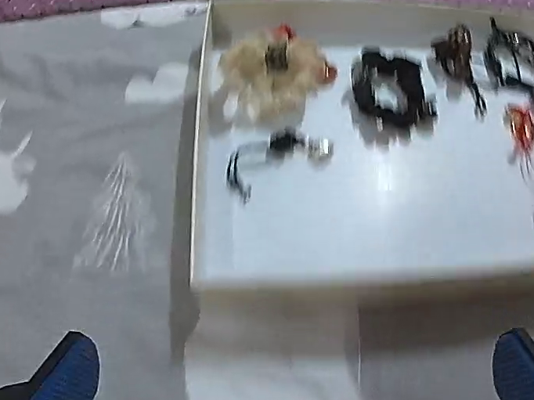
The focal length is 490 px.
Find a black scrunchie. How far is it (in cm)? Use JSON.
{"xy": [373, 67], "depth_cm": 34.1}
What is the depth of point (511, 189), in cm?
30.1
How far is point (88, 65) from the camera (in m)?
0.351
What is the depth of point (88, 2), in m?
0.951
